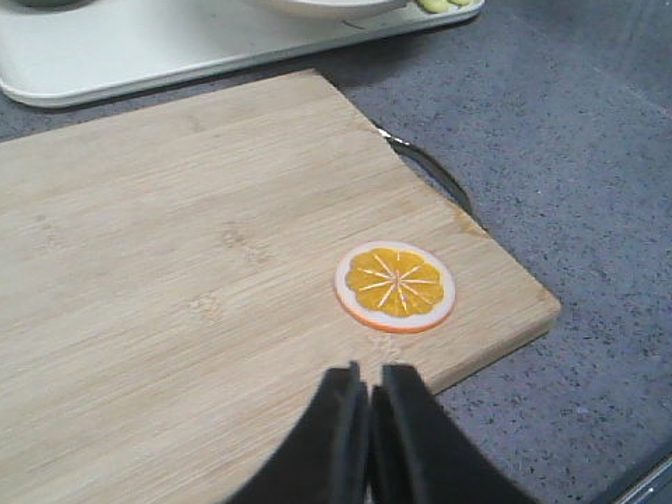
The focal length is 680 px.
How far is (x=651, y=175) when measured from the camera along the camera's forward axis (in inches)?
16.94

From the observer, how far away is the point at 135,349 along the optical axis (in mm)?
291

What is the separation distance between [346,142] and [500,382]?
0.17 m

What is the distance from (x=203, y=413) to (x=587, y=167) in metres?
0.29

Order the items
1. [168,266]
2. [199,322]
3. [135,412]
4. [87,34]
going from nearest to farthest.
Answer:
[135,412], [199,322], [168,266], [87,34]

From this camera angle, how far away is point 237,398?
0.28 metres

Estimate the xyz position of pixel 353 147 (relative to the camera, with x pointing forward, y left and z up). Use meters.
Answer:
(0.400, -0.010, 0.061)

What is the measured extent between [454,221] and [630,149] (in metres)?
0.17

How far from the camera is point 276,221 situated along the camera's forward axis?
351 millimetres

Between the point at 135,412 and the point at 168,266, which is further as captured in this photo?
the point at 168,266

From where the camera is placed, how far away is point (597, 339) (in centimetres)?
33.2

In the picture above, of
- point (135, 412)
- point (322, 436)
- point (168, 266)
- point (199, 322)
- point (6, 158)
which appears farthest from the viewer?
point (6, 158)

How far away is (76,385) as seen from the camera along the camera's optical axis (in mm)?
278

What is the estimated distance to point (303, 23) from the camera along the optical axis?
0.52 m

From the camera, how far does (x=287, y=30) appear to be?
0.51m

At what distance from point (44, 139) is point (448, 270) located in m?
0.23

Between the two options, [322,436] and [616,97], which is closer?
[322,436]

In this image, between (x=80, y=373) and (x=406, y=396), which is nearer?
(x=406, y=396)

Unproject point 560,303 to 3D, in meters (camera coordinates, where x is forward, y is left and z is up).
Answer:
(0.348, -0.115, -0.026)

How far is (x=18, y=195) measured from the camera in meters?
0.35

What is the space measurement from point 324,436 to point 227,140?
32.4 cm

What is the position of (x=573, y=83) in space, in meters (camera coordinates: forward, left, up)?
(0.504, -0.176, 0.125)

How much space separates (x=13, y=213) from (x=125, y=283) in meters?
0.07
